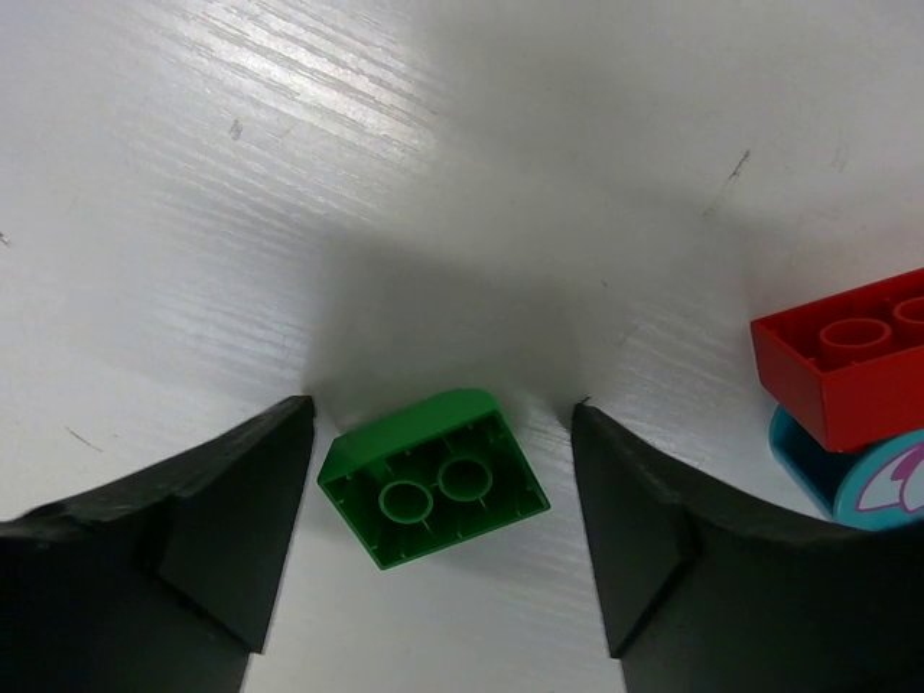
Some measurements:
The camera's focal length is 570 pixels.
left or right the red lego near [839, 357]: Right.
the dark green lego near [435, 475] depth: 14cm.
